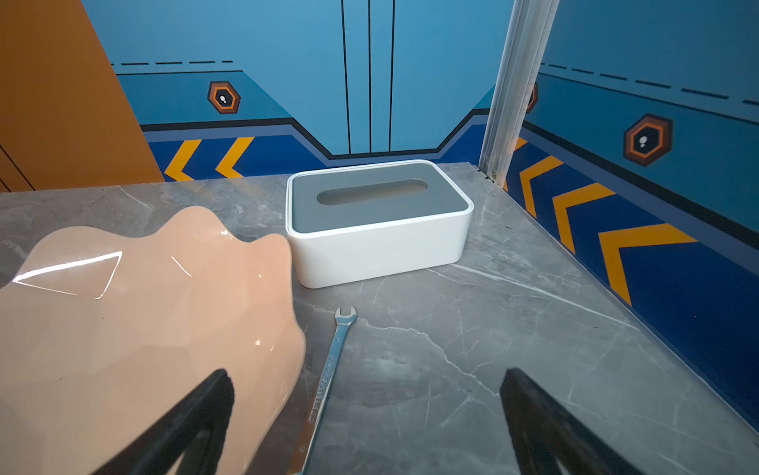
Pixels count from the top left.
Based on this wrist cam shot, is the peach bowl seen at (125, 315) left of where the TCP is now?
Answer:
Yes
Looking at the image, how far left or right of the fingertips is the wrench? Report lengths in mm.
Answer:
29 to the left
By how much should the gripper move forward to bring its tips level with the peach bowl? Report lengths in mm. Just the number.
Answer:
103
